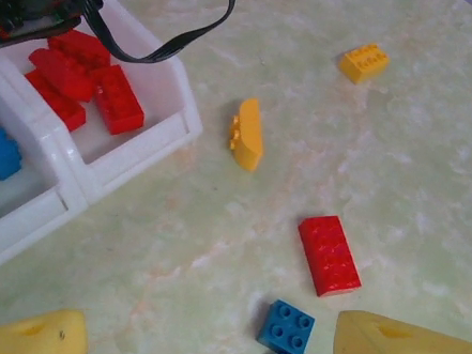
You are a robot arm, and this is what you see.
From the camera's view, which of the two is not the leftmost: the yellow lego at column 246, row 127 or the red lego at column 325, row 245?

the red lego

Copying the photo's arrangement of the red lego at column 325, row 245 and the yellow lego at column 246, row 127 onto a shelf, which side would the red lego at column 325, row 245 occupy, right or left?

right

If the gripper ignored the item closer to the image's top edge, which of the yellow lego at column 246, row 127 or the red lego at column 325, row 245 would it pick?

the red lego

